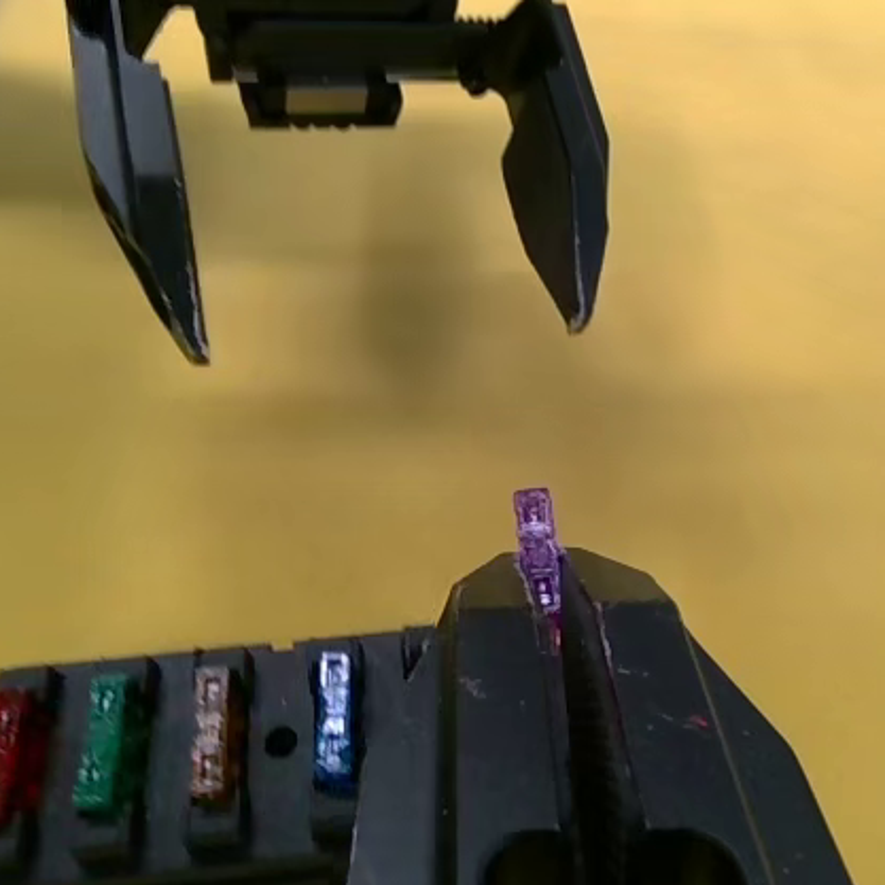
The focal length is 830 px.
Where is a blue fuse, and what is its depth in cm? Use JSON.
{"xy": [338, 699], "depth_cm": 12.6}
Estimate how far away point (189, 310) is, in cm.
14.7
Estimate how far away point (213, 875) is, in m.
0.12
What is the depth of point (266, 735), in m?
0.13
